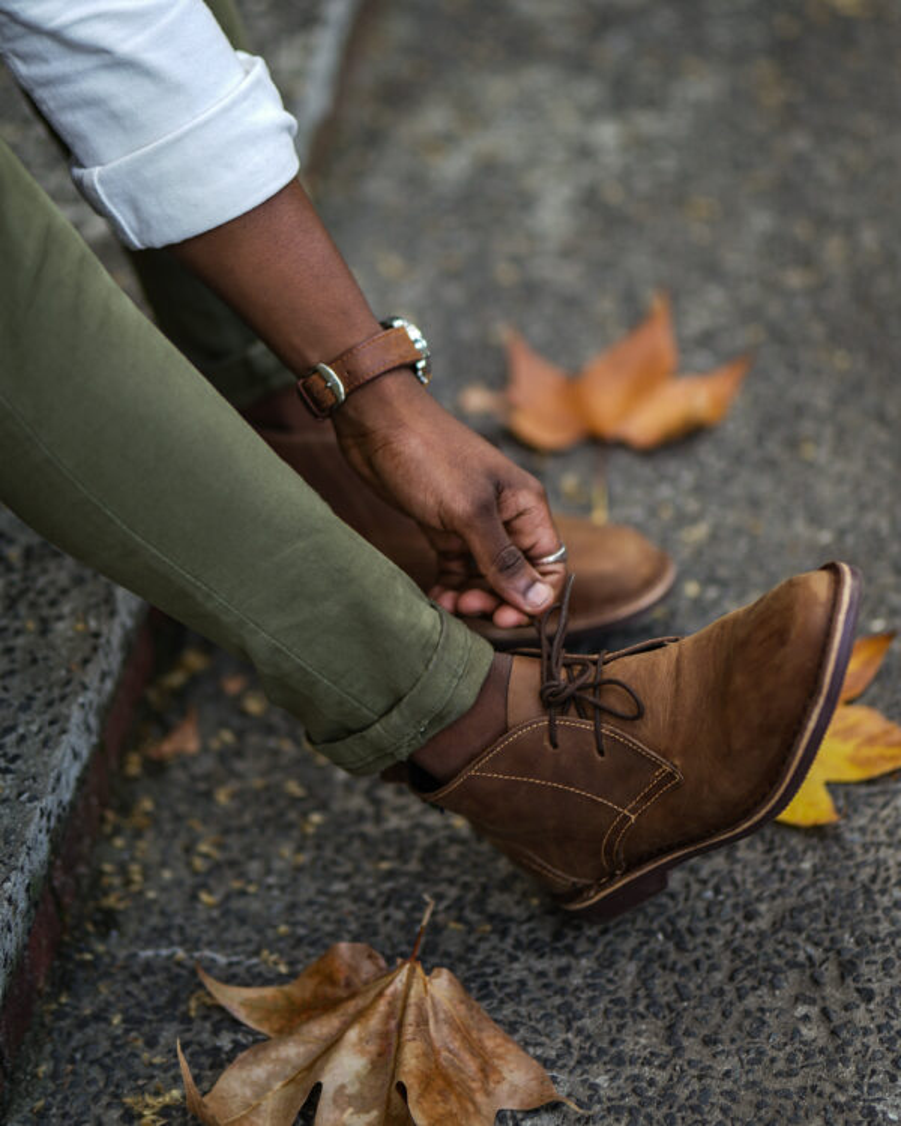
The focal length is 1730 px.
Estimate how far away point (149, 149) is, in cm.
108.0
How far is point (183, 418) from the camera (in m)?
1.024
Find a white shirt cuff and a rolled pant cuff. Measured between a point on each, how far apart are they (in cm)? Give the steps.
White shirt cuff: at (198, 168), depth ≈ 108.2 cm
Rolled pant cuff: at (421, 703), depth ≈ 108.3 cm
Gap in the image plane ≈ 36.2 cm
Depth gap = 108.3 − 108.2 = 0.1 cm
Total distance = √(gap in the image plane² + depth gap²) = √(36.2² + 0.1²) = 36.2 cm
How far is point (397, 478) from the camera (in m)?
1.149
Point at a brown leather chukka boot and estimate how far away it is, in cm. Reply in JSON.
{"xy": [659, 743], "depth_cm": 111.0}
